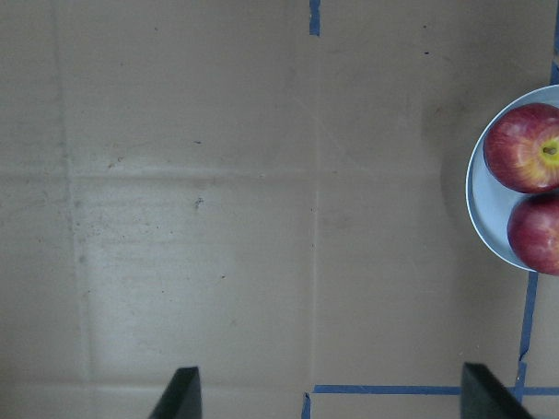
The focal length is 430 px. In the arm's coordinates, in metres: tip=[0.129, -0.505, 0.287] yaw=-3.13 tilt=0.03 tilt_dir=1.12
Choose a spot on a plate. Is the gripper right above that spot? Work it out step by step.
Plate: at (492, 202)
Where the gripper would land: (313, 244)
Gap right in the picture ≈ 0.180 m
Gap up in the picture ≈ 0.042 m
Picture right, in the arm's axes = (cos(yaw), sin(yaw)) = (cos(-3.13), sin(-3.13)) = (-1.000, -0.012)
Picture up, in the arm's axes = (-sin(yaw), cos(yaw)) = (0.012, -1.000)
Move = gap right * picture right + gap up * picture up = 0.180 * (-1.000, -0.012) + 0.042 * (0.012, -1.000) = (-0.179, -0.044) m
Target = tip + move = (0.129, -0.505) + (-0.179, -0.044) = (-0.050, -0.549) m
Distance to move = sqrt((-0.179)^2 + (-0.044)^2) = 0.184 m
Lined up (within 0.02 m)? 0.184 >= 0.02, so no
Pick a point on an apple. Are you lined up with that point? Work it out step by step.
Apple: at (535, 143)
Where the gripper would land: (313, 244)
Gap right in the picture ≈ 0.185 m
Gap up in the picture ≈ 0.097 m
Picture right, in the arm's axes = (cos(yaw), sin(yaw)) = (cos(-3.13), sin(-3.13)) = (-1.000, -0.012)
Picture up, in the arm's axes = (-sin(yaw), cos(yaw)) = (0.012, -1.000)
Move = gap right * picture right + gap up * picture up = 0.185 * (-1.000, -0.012) + 0.097 * (0.012, -1.000) = (-0.184, -0.099) m
Target = tip + move = (0.129, -0.505) + (-0.184, -0.099) = (-0.055, -0.604) m
Distance to move = sqrt((-0.184)^2 + (-0.099)^2) = 0.209 m
Lined up (within 0.02 m)? 0.209 >= 0.02, so no
